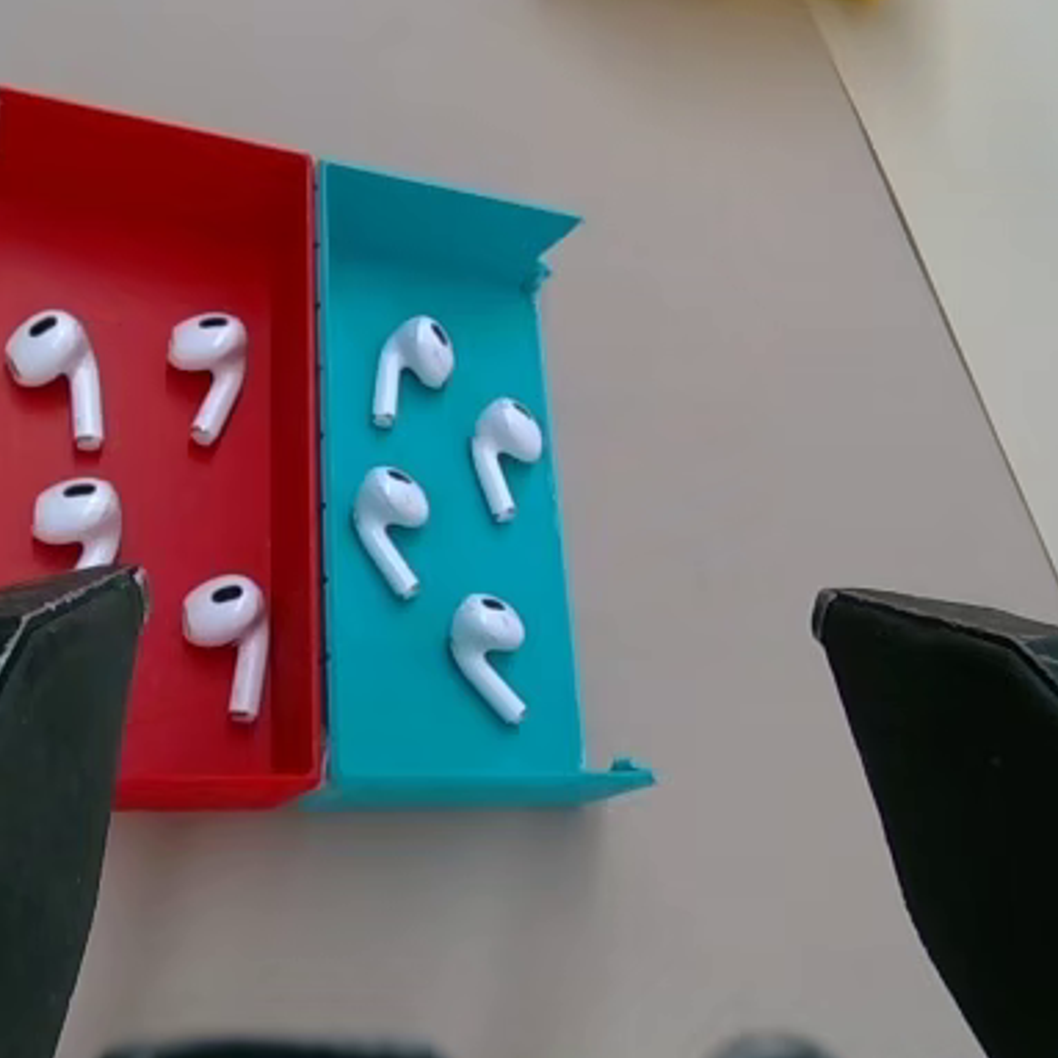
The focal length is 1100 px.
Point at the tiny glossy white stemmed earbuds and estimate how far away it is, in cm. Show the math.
Pixel: (222, 371)
Opposite edges: (208, 313), (208, 446)
Size in the image = 446 - 313 = 133 px
Actual size ≈ 3.2 cm
Distance from the camera = focal length · actual size / size in the image = 1100 · 3.2 / 133 = 26.5 cm
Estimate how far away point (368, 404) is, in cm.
27.5
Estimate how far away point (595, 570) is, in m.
0.284
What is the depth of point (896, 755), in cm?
9.1
